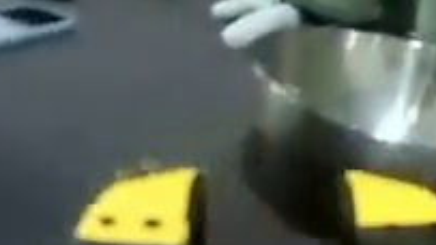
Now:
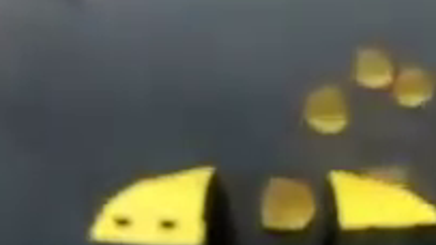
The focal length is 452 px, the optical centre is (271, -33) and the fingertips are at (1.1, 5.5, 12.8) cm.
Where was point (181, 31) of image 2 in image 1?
[33, 138]
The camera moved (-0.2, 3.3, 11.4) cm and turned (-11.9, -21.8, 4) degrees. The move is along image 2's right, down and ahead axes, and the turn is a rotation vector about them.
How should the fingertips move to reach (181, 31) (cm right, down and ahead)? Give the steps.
Same point in image 1: (33, 138)
Lens distortion: too large to triangulate
Estimated depth ≈ 20.8 cm
Right of the camera = (x − centre x) × depth ÷ focal length = (181 − 271) × 20.8 ÷ 452 = -4.1 cm
Down from the camera = (y − centre y) × depth ÷ focal length = (31 − (-33)) × 20.8 ÷ 452 = 2.9 cm
From the fingertips = (right, down, depth) − fingertips = (-4.1, 2.9, 20.8) − (1.1, 5.5, 12.8) = (-5.2, -2.6, 8.0) cm
Would the fingertips close on that exact spot? no
